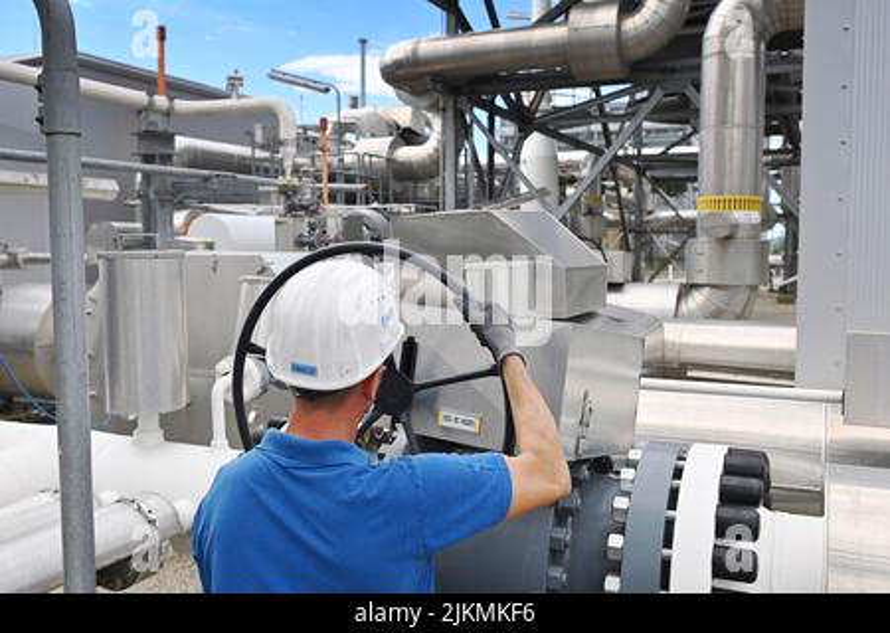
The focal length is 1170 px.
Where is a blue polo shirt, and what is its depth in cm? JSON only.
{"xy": [343, 519], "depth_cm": 233.2}
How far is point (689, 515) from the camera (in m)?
2.63
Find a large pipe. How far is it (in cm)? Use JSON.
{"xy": [724, 347], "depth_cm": 494.1}
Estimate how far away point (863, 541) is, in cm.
281.4
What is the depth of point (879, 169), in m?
3.36
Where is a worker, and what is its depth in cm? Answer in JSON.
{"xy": [337, 481], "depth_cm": 233.9}
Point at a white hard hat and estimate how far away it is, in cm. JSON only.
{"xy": [333, 327], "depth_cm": 238.4}
